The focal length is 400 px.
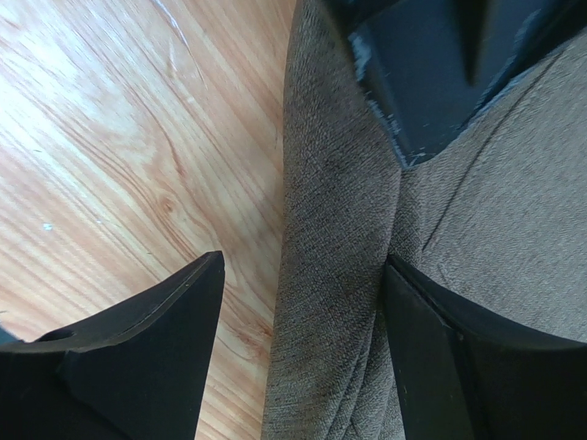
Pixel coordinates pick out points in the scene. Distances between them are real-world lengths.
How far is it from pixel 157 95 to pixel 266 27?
4.6 cm

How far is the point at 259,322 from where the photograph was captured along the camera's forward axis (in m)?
0.171

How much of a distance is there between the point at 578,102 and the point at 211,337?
19.2 cm

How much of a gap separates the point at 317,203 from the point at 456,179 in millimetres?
73

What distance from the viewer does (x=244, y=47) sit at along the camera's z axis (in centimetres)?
14.1

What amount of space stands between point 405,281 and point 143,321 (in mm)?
71

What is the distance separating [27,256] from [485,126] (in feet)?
0.622

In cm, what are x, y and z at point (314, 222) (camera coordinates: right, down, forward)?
(0.8, 0.1, 14.2)

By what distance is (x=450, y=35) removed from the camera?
7.2cm

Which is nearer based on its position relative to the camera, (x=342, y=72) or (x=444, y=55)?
(x=444, y=55)

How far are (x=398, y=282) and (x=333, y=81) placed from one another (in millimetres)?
71

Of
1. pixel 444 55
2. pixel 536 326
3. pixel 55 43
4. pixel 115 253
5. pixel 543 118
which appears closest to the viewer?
pixel 444 55

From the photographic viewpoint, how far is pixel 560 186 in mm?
189

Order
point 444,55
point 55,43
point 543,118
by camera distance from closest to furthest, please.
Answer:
point 444,55
point 55,43
point 543,118

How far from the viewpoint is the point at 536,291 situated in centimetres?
20.2

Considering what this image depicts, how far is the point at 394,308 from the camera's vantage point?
0.414ft

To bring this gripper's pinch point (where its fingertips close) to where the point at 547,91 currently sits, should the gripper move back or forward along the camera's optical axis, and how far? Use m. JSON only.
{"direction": "forward", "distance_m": 0.024}

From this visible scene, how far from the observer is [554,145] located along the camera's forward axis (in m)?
0.182

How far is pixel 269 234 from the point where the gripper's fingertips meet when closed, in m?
0.020

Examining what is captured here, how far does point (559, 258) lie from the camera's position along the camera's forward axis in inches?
7.88

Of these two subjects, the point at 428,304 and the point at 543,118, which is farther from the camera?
the point at 543,118

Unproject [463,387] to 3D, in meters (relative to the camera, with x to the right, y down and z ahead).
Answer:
(0.032, 0.031, 0.072)

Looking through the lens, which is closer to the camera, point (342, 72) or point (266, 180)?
point (342, 72)

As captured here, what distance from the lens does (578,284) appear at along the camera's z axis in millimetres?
207

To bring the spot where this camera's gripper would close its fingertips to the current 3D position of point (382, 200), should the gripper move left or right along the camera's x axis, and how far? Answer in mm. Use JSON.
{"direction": "right", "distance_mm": 30}

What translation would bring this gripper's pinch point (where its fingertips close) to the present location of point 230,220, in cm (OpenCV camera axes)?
(-2.7, -1.6, 0.7)

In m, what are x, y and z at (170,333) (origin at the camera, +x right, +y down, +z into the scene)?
(-0.030, 0.028, 0.096)
